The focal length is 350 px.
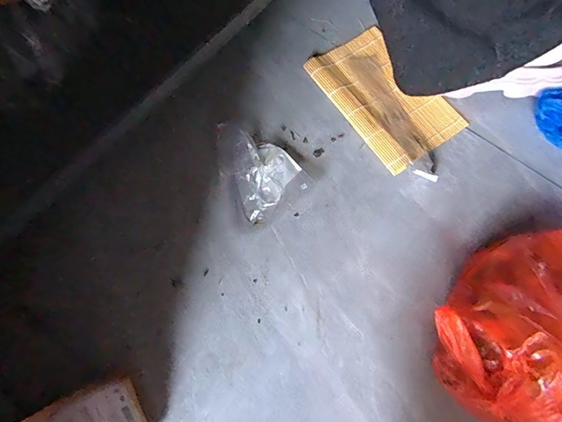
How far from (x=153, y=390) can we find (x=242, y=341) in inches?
4.77

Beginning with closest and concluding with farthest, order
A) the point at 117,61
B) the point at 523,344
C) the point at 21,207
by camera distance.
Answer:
the point at 523,344 < the point at 21,207 < the point at 117,61

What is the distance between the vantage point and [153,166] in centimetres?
49.2

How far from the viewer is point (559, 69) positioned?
507 mm

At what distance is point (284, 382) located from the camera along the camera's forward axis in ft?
1.430

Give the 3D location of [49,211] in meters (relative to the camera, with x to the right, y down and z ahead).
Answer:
(-0.281, 0.000, 0.427)

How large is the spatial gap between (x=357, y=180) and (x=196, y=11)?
33.2cm

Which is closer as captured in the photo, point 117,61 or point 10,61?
point 10,61

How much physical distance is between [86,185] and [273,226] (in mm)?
249

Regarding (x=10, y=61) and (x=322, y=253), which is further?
(x=322, y=253)

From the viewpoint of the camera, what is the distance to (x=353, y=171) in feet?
1.740

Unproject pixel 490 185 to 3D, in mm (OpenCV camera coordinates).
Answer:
(316, -39, 531)

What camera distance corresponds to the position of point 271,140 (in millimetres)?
529

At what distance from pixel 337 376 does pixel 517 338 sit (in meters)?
0.203

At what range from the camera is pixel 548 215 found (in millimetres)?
484

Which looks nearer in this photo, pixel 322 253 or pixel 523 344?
pixel 523 344

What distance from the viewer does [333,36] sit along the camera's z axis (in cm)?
60.4

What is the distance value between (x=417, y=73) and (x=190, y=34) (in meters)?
0.320

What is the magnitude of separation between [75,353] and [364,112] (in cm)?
50.5

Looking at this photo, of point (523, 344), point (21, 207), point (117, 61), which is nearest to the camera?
point (523, 344)

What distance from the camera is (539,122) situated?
1.711ft

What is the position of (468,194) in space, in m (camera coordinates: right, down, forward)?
(0.280, -0.024, 0.527)

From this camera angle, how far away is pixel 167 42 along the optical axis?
0.488m
